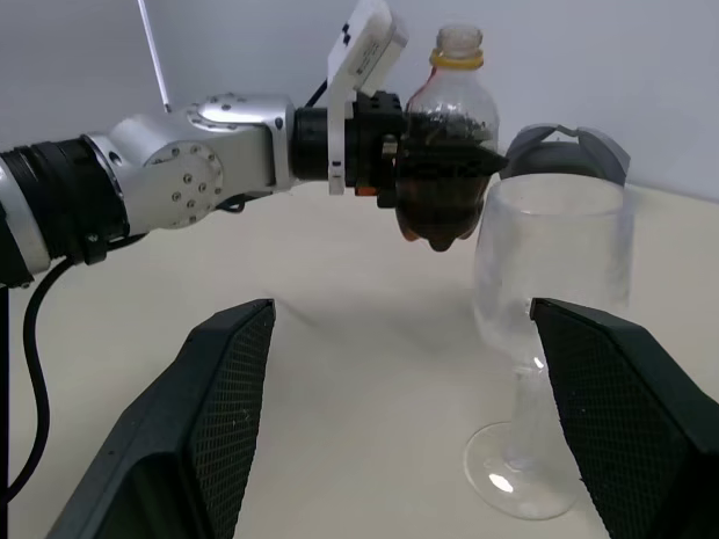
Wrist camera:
Seen from the camera, of the bottle near (444, 208) and the spot at pixel (122, 445) the further one is the bottle near (444, 208).
The range from the camera to the spot at pixel (230, 122) is two hundred sixty-seven millimetres.
The spot at pixel (470, 425) lies at roughly two hundred eighty-two millimetres from the camera.
Comparing the spot at pixel (681, 370) with the spot at pixel (128, 154), the nearer to the camera is the spot at pixel (681, 370).
From the viewpoint of this photo, the spot at pixel (647, 408) is sixty-six millimetres away.
